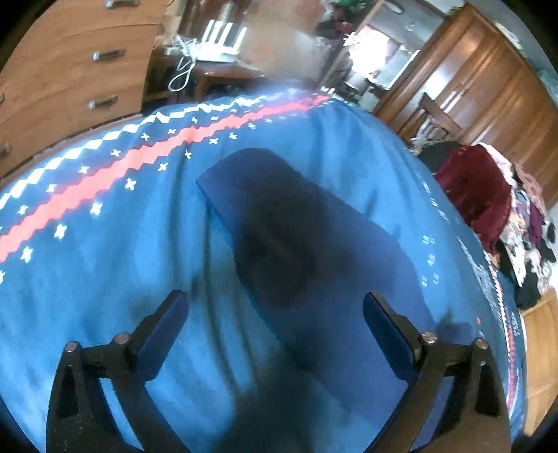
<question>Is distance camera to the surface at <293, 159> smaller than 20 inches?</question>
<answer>yes</answer>
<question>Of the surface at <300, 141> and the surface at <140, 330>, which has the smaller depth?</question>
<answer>the surface at <140, 330></answer>
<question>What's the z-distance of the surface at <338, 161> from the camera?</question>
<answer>10.7 inches</answer>
